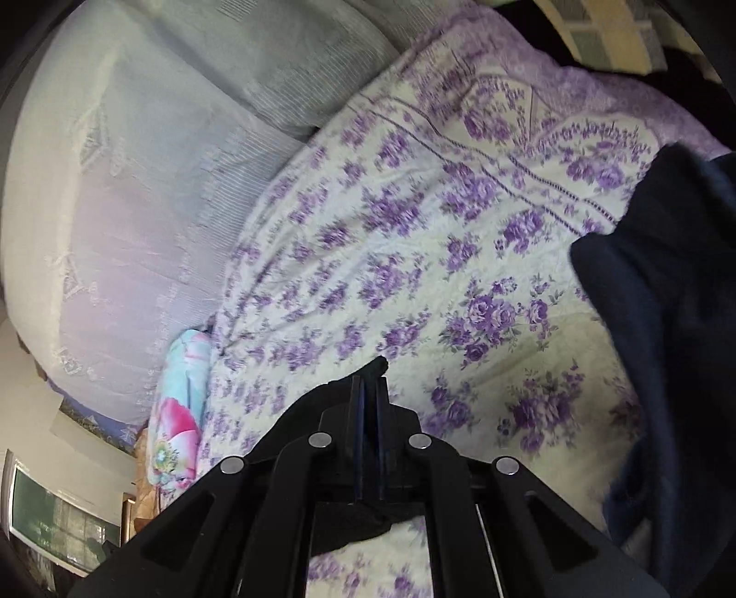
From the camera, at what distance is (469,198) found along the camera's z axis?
287 millimetres

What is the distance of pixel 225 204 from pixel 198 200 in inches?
2.37

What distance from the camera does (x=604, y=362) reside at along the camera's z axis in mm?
132

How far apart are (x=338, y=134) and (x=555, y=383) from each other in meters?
0.436

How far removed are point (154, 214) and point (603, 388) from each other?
742 mm

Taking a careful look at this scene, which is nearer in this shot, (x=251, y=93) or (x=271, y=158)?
(x=251, y=93)

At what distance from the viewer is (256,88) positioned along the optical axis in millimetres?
324

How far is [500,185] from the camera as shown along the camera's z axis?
0.859 ft

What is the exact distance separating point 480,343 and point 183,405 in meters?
0.667

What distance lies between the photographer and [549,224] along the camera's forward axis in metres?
0.205

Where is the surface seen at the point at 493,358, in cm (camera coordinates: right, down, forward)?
(9.2, 3.3, 19.8)

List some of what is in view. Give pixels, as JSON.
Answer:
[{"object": "dark sheet", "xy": [663, 322]}]

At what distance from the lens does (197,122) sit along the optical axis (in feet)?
1.109

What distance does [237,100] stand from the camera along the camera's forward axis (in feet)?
1.080

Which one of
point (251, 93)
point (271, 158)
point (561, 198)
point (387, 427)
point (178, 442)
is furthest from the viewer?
point (178, 442)

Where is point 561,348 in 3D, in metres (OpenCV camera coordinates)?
(0.128, 0.023, 0.159)

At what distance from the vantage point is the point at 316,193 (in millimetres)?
401

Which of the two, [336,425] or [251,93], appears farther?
[251,93]
